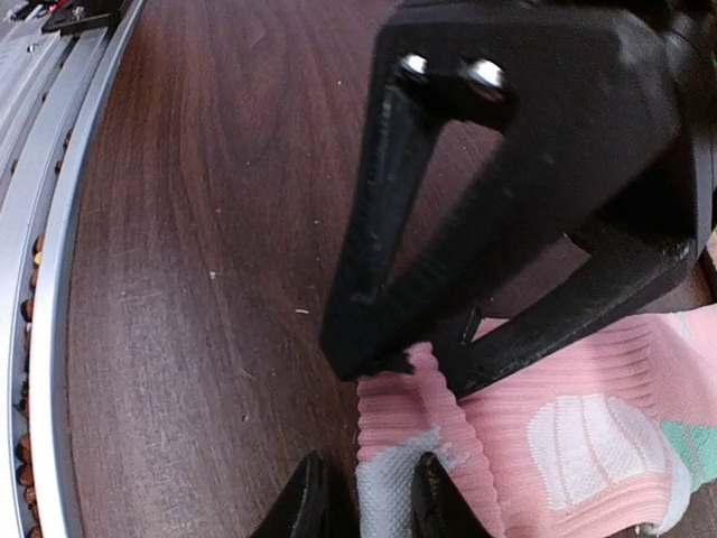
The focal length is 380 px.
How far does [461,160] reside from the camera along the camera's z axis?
185 mm

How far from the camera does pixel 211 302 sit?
120mm

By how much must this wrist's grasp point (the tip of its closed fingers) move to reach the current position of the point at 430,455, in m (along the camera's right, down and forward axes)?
(0.015, -0.008, -0.006)

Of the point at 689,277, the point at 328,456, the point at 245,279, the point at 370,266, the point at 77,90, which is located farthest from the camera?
the point at 689,277

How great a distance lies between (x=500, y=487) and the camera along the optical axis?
9.6 centimetres

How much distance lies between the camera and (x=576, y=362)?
130 mm

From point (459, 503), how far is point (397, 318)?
4.2cm

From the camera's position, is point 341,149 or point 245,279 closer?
point 245,279

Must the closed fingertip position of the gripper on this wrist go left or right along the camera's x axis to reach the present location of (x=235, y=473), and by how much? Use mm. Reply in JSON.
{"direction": "left", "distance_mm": 39}

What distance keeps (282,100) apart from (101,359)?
0.149 m

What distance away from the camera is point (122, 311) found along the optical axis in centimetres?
11.1

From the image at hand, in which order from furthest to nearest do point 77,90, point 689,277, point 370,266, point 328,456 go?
point 689,277, point 77,90, point 328,456, point 370,266

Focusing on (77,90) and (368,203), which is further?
(77,90)

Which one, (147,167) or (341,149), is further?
(341,149)

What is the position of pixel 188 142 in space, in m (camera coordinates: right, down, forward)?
(-0.080, -0.056, 0.155)

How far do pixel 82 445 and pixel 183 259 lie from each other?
0.073 metres

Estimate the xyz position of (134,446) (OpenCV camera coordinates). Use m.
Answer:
(-0.068, 0.054, 0.090)

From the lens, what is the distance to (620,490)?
9.4 centimetres

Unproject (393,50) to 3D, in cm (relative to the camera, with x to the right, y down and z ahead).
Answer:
(0.6, -4.2, 6.6)

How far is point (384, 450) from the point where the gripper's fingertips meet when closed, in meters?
0.007

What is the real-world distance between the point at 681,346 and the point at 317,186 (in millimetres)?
201

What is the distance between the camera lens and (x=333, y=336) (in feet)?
0.254

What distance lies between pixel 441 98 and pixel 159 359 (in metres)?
0.108

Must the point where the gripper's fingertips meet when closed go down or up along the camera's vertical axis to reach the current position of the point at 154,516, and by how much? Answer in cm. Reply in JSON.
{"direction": "down", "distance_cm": 1.7}

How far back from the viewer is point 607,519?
8.7 centimetres

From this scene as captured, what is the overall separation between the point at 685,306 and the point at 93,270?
30.1cm

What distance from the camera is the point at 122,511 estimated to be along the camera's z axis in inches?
3.10
